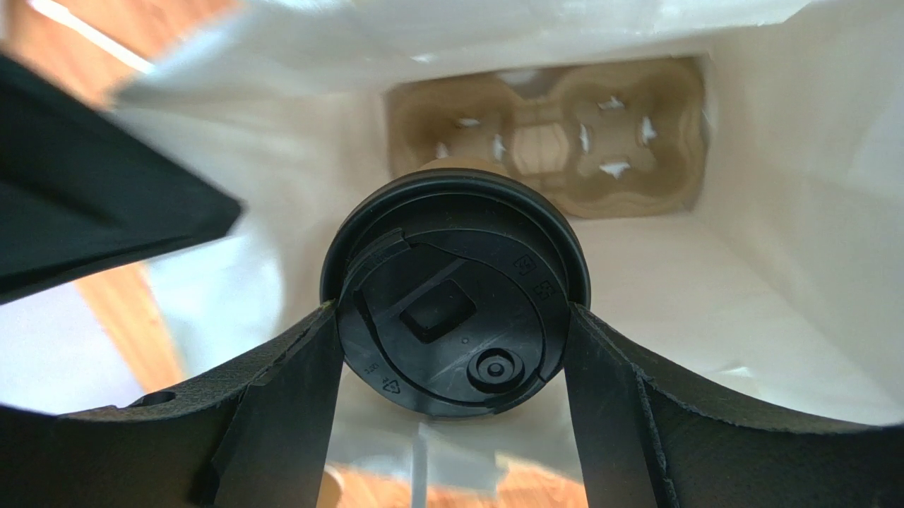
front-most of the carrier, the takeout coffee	the takeout coffee
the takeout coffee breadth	8 cm
